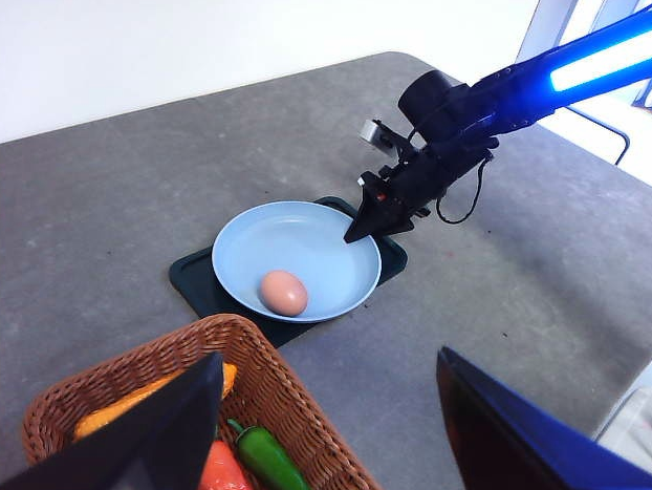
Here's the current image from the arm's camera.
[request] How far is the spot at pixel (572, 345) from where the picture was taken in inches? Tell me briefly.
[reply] Maybe 22.4 in.
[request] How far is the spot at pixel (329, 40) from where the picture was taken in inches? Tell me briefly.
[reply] Maybe 40.2 in.
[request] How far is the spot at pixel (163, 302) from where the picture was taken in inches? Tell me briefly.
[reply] Maybe 21.2 in.
